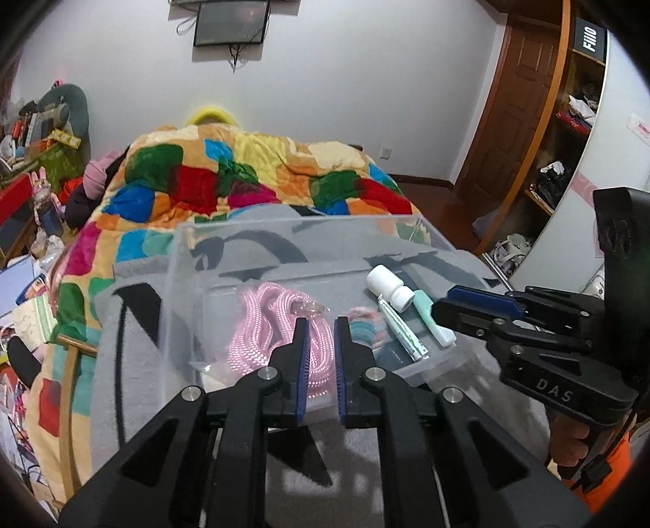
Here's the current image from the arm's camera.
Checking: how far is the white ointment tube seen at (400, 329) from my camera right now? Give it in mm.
From the viewpoint of this photo, the white ointment tube seen at (400, 329) is 213 millimetres away.
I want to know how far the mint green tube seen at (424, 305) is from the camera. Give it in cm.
Relative to the camera, the mint green tube seen at (424, 305) sits at a depth of 24.8 centimetres.
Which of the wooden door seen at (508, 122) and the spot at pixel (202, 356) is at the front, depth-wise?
Between the wooden door seen at (508, 122) and the spot at pixel (202, 356), the one that comes first in depth is the spot at pixel (202, 356).
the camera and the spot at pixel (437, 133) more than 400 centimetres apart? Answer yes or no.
No.
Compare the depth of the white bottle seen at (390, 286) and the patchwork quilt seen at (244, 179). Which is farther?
Between the white bottle seen at (390, 286) and the patchwork quilt seen at (244, 179), the one lying at greater depth is the patchwork quilt.
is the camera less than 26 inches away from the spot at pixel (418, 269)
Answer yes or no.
Yes.
